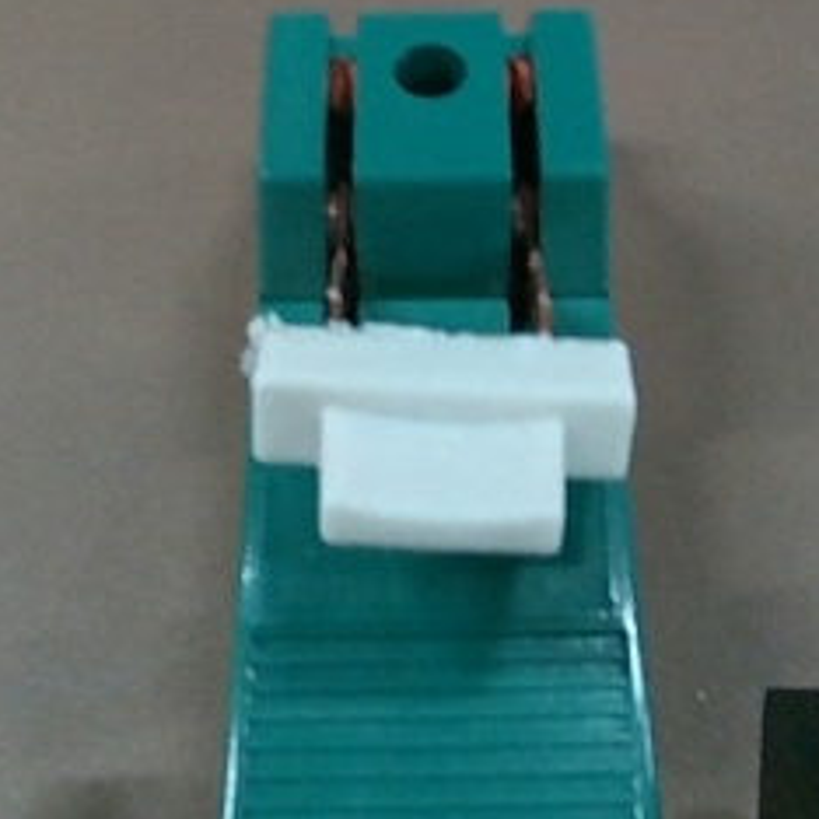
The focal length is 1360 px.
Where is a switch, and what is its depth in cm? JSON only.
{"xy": [442, 726], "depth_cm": 13.5}
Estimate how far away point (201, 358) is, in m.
0.195
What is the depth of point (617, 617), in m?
0.141
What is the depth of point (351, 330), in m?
0.137
